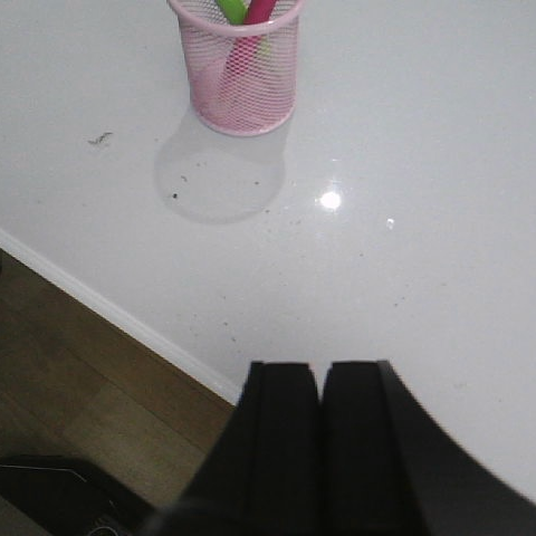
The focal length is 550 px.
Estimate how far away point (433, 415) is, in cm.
32.6
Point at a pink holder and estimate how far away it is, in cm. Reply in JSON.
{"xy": [239, 66], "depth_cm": 35.4}
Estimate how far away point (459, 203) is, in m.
0.399
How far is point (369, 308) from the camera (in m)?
0.355
